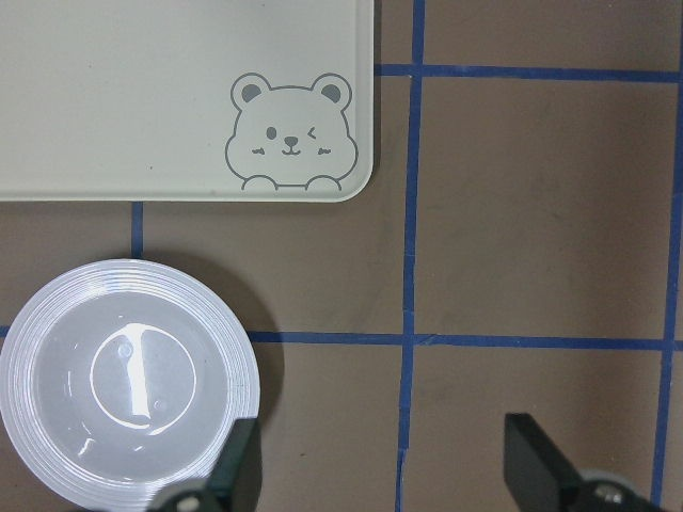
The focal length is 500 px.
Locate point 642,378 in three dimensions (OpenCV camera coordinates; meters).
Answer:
(0.273, 0.112, 0.451)

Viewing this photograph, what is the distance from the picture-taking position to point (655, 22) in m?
0.426

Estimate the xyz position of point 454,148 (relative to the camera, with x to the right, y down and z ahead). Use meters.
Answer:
(0.097, -0.094, 0.435)

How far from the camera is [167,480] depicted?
0.438 metres

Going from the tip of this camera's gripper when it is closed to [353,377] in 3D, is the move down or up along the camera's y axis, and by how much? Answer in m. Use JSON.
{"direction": "down", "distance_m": 0.053}

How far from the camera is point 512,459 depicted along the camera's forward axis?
14.3 centimetres

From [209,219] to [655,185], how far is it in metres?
0.396

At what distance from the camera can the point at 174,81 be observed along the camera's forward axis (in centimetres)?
42.8

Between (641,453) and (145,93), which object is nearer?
(145,93)

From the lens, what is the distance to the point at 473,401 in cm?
45.3

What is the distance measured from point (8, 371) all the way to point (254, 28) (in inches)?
14.14

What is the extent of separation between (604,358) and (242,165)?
368 mm

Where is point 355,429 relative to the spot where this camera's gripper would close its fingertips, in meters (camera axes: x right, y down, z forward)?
(-0.001, 0.102, 0.295)

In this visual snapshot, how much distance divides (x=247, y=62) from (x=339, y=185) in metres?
0.132

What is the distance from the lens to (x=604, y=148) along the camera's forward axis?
0.435m

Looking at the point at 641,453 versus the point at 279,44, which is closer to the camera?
the point at 279,44

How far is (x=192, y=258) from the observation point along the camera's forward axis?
44.4cm

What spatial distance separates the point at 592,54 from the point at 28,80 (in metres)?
0.489

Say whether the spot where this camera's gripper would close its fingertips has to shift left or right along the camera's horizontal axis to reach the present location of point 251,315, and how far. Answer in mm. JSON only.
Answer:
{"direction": "left", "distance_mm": 95}

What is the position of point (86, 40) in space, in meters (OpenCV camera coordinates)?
(-0.221, -0.186, 0.425)

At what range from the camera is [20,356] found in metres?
0.418

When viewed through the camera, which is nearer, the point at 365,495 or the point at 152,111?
the point at 152,111

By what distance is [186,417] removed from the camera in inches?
17.68

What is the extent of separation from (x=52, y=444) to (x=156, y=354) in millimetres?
115

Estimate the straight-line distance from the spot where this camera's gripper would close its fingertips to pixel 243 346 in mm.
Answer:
275
